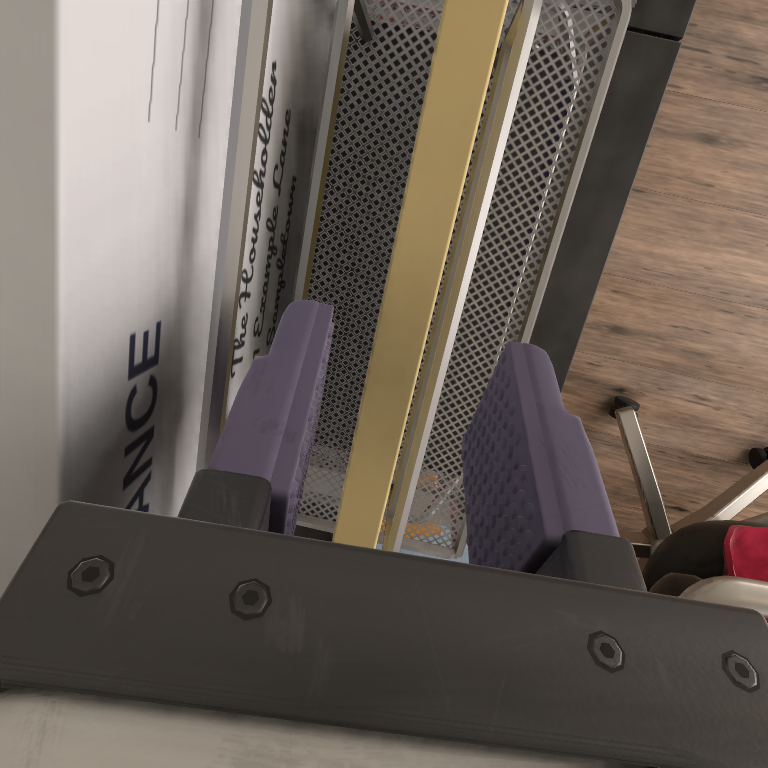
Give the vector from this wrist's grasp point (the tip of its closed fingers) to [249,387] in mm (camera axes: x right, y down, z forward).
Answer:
(-29, 1, -39)

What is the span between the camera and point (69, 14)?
6.5cm

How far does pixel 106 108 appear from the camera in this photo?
0.08m

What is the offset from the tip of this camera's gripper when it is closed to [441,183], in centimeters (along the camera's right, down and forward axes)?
(1.1, -5.6, 1.4)

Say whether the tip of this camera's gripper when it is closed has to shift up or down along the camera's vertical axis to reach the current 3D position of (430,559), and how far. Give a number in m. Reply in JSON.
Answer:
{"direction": "down", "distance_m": 0.024}

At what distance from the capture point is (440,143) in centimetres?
14.2

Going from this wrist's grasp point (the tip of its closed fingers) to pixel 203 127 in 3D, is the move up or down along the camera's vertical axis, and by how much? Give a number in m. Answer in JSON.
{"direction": "up", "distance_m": 0.053}

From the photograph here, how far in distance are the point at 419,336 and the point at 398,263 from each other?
0.076ft

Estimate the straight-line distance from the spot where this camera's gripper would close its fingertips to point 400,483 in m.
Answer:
0.12

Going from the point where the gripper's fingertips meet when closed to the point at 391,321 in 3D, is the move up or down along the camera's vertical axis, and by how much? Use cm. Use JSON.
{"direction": "up", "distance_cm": 1.8}

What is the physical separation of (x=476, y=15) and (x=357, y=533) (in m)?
0.16

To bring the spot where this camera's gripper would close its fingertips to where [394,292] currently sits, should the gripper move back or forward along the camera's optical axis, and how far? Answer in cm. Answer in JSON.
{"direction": "forward", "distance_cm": 2.5}

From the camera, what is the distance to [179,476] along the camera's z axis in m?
0.14

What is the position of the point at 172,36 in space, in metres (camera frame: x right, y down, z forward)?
(-0.037, -0.060, 0.089)

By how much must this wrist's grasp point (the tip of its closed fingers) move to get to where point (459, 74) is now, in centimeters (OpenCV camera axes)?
(1.5, -8.1, 0.5)

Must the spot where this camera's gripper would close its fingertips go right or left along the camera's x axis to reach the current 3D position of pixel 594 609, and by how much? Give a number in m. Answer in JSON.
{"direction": "right", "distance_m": 0.022}

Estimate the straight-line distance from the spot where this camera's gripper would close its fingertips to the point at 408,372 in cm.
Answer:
3.3

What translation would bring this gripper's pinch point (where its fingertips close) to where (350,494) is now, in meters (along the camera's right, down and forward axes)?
(-0.017, 0.039, 0.048)

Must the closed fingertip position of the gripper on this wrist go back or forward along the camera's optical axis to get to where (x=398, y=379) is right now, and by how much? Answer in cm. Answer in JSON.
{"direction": "forward", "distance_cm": 3.4}
